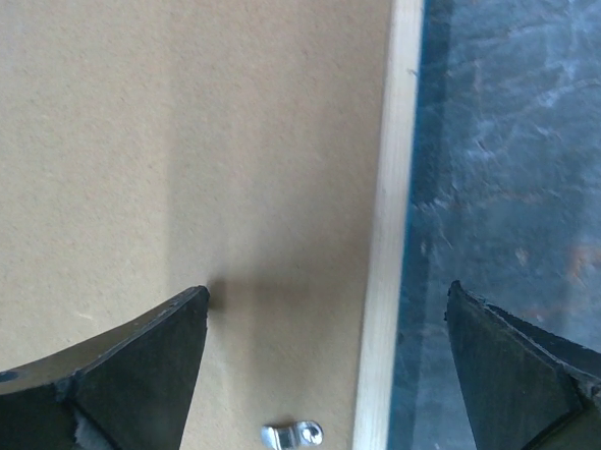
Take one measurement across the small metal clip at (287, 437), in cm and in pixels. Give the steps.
Actual span ≈ 2.3 cm
Endpoints: (261, 441), (322, 432)
Span in the image = √((322 - 261)² + (441 - 432)²) = 62 px
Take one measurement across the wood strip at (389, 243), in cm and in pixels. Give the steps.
Actual span ≈ 1.2 cm
Endpoints: (370, 242), (404, 245)
Span in the image = √((404 - 370)² + (245 - 242)²) = 34 px
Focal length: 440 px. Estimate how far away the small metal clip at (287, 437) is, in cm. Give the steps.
Distance from the camera = focal length × actual span / span in the image = 440 × 2.3 / 62 = 16.3 cm
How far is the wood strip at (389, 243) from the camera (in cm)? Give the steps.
Distance from the camera = focal length × actual span / span in the image = 440 × 1.2 / 34 = 15.5 cm
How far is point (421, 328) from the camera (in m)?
0.161
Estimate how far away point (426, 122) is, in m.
0.152
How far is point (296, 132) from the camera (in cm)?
15.3
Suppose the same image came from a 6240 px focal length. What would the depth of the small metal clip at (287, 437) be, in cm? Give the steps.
Distance from the camera = focal length × actual span / span in the image = 6240 × 2.3 / 62 = 231.5 cm
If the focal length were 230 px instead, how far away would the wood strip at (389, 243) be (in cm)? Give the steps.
Distance from the camera = focal length × actual span / span in the image = 230 × 1.2 / 34 = 8.1 cm
